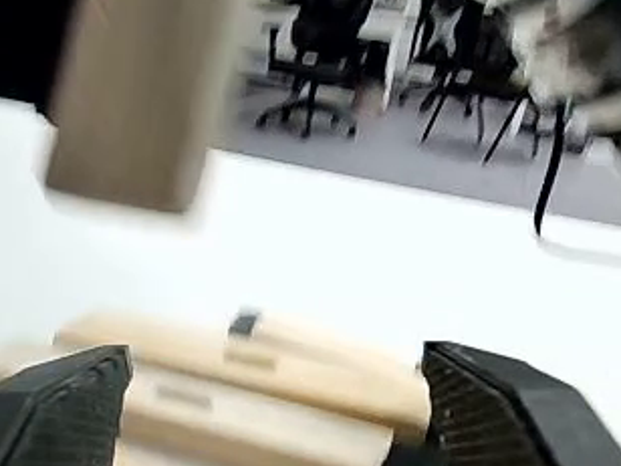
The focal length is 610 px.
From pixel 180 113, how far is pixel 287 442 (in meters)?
0.187

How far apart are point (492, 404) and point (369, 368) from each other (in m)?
0.288

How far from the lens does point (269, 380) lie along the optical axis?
31.6 centimetres

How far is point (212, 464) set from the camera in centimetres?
27.3

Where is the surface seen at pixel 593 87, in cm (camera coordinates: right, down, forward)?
(13.3, -6.7, 31.6)

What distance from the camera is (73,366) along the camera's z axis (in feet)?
0.266

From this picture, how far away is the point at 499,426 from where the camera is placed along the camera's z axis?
2.85 inches

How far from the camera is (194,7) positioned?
13.5cm

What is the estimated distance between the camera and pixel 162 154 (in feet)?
0.443

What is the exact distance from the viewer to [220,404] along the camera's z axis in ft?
0.970

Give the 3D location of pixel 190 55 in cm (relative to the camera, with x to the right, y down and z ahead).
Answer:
(-2.6, -3.7, 13.5)

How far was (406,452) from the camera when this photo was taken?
284 millimetres

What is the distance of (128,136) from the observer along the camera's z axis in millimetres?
136

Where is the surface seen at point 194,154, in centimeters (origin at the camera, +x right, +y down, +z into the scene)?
(-2.6, -1.7, 13.7)
